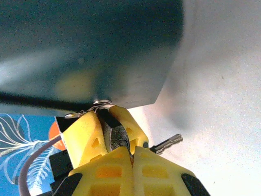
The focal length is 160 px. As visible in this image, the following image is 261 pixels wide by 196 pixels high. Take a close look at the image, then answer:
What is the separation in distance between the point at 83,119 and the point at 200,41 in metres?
0.100

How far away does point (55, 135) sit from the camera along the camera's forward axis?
69.0 centimetres

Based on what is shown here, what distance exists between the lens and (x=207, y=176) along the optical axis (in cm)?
16.7

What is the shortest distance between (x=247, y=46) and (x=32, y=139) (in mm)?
782

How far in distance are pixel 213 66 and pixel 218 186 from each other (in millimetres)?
119

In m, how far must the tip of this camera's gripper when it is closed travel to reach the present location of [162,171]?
0.027

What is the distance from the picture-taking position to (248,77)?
3.55 inches

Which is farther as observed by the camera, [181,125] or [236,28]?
[181,125]

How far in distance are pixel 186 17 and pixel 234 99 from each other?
0.232ft

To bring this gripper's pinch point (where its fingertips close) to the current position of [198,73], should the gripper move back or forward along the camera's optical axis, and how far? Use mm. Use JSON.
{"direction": "forward", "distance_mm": 35}

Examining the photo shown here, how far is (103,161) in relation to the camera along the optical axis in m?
0.073

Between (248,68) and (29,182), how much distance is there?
83.2 centimetres

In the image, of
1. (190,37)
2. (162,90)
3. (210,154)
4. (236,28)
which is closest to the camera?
(236,28)

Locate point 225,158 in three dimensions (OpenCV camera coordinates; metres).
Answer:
(0.080, 0.051, 0.131)

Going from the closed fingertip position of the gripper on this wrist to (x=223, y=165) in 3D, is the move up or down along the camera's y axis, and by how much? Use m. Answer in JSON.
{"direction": "down", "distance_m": 0.025}

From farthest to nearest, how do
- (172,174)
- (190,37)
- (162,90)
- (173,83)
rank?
(162,90) > (173,83) > (190,37) > (172,174)

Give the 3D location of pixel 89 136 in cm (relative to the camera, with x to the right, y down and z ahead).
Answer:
(-2.5, 2.4, 9.9)

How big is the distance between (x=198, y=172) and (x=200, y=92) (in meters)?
0.106

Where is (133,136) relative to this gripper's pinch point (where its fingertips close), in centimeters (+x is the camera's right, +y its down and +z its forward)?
(0.2, -0.6, 2.2)

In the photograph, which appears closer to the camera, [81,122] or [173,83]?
[81,122]

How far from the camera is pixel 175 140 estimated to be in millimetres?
138

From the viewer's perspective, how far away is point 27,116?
67.5 centimetres

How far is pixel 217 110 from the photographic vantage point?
12.1cm

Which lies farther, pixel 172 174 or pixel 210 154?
pixel 210 154

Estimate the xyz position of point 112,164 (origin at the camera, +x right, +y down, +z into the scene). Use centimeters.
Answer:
(-0.8, 3.0, 7.2)

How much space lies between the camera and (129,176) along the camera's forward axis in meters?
0.062

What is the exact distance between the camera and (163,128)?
245 mm
